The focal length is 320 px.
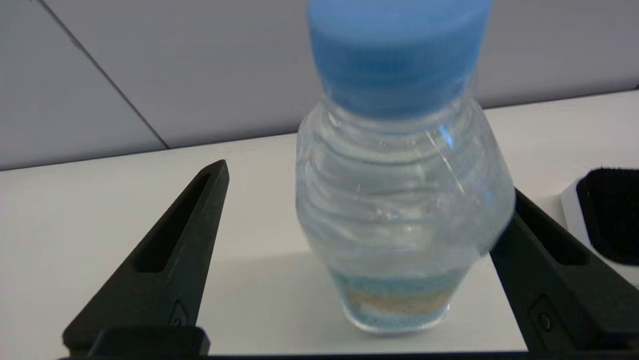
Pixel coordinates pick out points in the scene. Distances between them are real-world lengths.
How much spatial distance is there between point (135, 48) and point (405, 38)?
18.4cm

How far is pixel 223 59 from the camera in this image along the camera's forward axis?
0.229 metres

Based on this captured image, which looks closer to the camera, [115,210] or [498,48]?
[498,48]

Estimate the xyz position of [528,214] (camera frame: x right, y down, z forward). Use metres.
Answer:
(0.059, 0.009, 0.092)

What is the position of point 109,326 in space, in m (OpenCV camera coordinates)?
(-0.041, 0.027, 0.061)

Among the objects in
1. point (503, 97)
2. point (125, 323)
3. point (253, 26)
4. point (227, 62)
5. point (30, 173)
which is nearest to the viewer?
point (125, 323)

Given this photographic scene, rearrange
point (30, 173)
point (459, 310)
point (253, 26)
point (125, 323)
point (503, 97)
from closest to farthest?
1. point (125, 323)
2. point (459, 310)
3. point (253, 26)
4. point (503, 97)
5. point (30, 173)

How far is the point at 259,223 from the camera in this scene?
0.790ft

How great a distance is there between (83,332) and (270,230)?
176 mm

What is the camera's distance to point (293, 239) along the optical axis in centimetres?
22.8

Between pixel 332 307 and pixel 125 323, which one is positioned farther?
pixel 332 307

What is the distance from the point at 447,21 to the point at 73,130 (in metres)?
0.319

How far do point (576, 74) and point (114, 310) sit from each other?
31.5 centimetres

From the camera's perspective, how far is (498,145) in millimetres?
244

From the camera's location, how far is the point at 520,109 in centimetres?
26.1

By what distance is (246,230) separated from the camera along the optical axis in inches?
9.41

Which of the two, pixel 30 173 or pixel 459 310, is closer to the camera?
pixel 459 310

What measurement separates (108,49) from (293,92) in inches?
5.18

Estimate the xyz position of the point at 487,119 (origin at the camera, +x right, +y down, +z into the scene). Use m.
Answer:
(0.133, -0.053, 0.260)

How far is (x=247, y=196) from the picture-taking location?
0.257m

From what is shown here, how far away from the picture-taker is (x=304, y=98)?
0.858 ft

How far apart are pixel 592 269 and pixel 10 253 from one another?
0.374m

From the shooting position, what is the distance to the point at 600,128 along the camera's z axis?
0.238m
